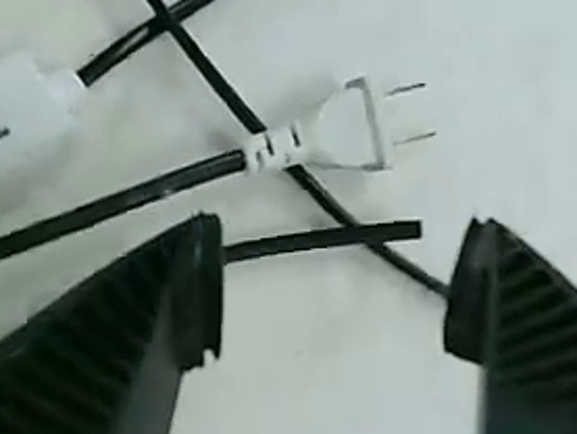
* **the surface at x=469, y=153–the surface at x=17, y=272 distance (cm):** 11.9
* **distance camera to the surface at x=536, y=13 (cm):** 26.1
* **distance camera to the surface at x=469, y=153 (cm):** 24.8
* **the surface at x=471, y=207 depth value (cm):** 24.5
* **camera depth of the surface at x=340, y=40 (cm):** 25.3
